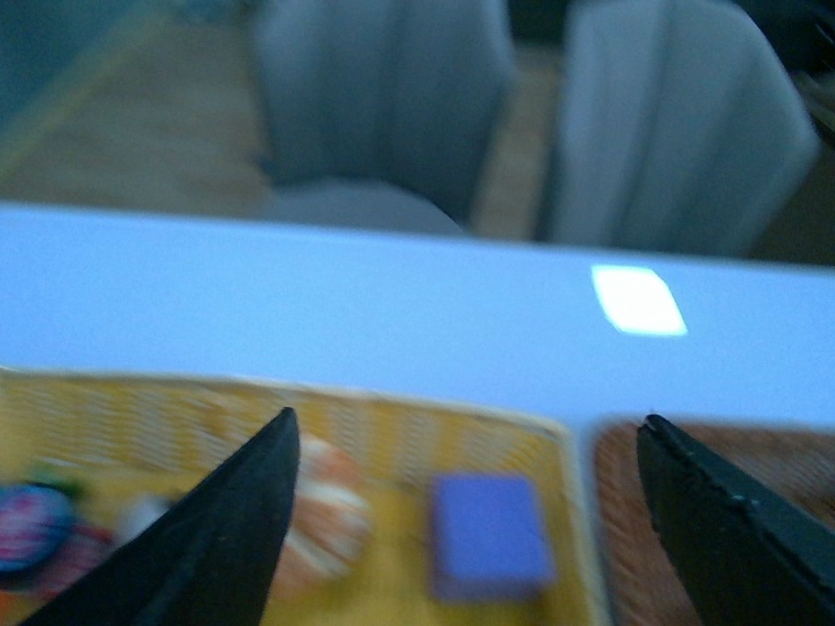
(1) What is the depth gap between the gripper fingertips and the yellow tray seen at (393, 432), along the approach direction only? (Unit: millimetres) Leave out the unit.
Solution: 190
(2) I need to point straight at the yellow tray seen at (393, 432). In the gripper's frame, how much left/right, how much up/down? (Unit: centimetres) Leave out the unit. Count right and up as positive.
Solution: -2.4, -17.2
